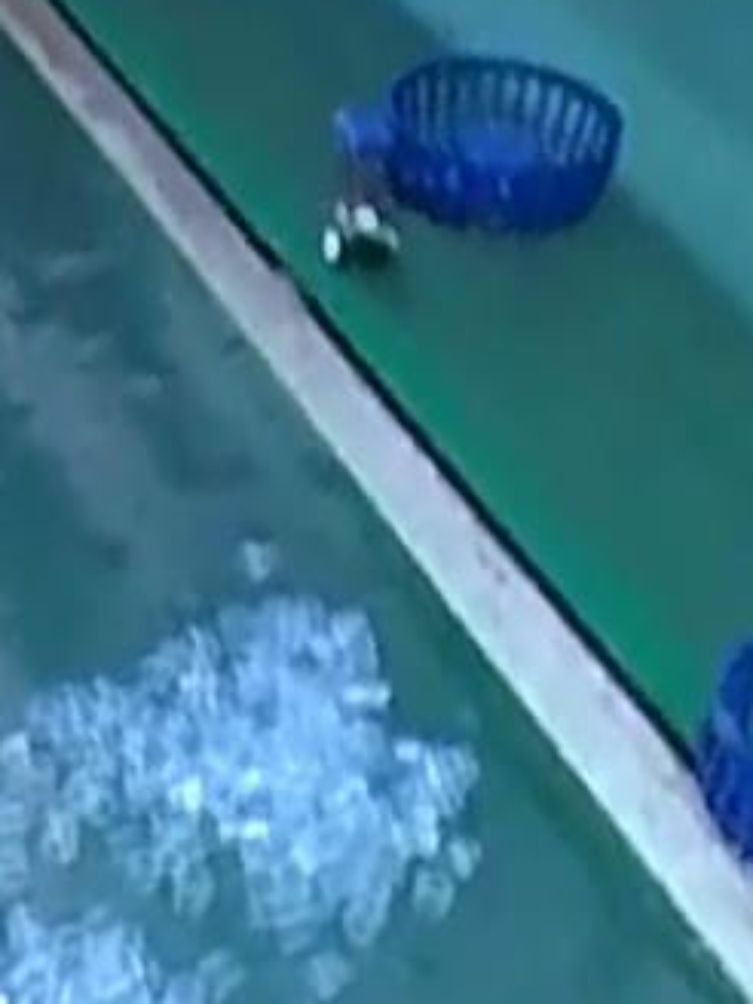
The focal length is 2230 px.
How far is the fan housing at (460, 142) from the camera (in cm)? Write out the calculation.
Opposite edges: (333, 120), (615, 161)
True size: about 10.6 cm
Size in pixels = sqrt((615 - 333)^2 + (161 - 120)^2) = 285 px
Distance = focal length * true size / size in pixels = 2230 * 10.6 / 285 = 82.9 cm
